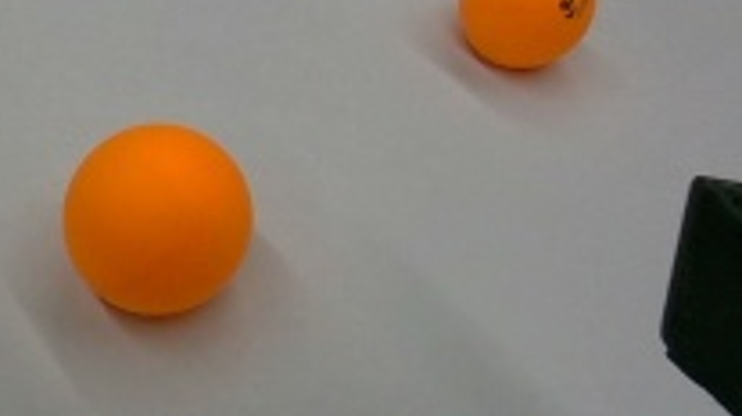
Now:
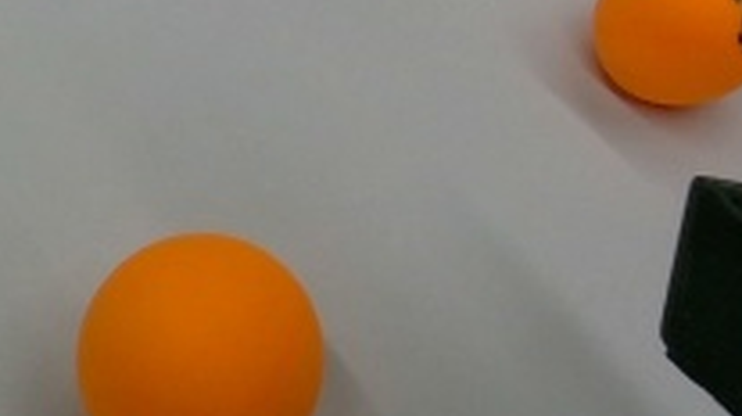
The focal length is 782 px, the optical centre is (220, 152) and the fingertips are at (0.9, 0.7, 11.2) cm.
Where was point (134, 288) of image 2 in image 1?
[105, 167]
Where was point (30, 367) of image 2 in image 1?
[20, 251]
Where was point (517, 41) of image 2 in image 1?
[402, 27]
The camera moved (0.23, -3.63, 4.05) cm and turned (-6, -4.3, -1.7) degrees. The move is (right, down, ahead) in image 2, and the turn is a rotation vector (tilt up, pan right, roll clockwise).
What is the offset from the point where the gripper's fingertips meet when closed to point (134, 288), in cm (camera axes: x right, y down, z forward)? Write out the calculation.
In image 1: (105, 167)
Lens distortion: small
Corrected for the turn = (105, 167) rotated by (6, 4.3, 1.7) degrees = (165, 83)
Shift in y = 83 - 288 = -205 px
Pixels from centre = 83 - 152 = -69 px
Depth = (focal length * move down - pixels from centre * move ahead) / shift = (782 * (-3.63) - (-69) * 4.05) / (-205) = (-2838.66 - (-279.45)) / (-205) = -2559.21 / (-205) = 12.5 cm
Right of the camera = (x - centre x) * depth / focal length = (134 - 220) * 12.5 / 782 = -1.4 cm
Down from the camera = (y - centre y) * depth / focal length = (288 - 152) * 12.5 / 782 = 2.2 cm
From the fingertips = (right, down, depth) - fingertips = (-1.4, 2.2, 12.5) - (0.9, 0.7, 11.2) = (-2.3, 1.5, 1.3) cm
If I closed now, would that point be between the fingertips? no
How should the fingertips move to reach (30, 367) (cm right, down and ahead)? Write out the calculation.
In image 1: (20, 251)
Lens distortion: small
Corrected for the turn = (20, 251) rotated by (6, 4.3, 1.7) degrees = (81, 163)
Shift in y = 163 - 367 = -204 px
Pixels from centre = 163 - 152 = 11 px
Depth = (focal length * move down - pixels from centre * move ahead) / shift = (782 * (-3.63) - 11 * 4.05) / (-204) = (-2838.66 - 44.55) / (-204) = -2883.21 / (-204) = 14.1 cm
Right of the camera = (x - centre x) * depth / focal length = (30 - 220) * 14.1 / 782 = -3.4 cm
Down from the camera = (y - centre y) * depth / focal length = (367 - 152) * 14.1 / 782 = 3.9 cm
From the fingertips = (right, down, depth) - fingertips = (-3.4, 3.9, 14.1) - (0.9, 0.7, 11.2) = (-4.3, 3.2, 2.9) cm
If I closed now, would that point be between the fingertips? no
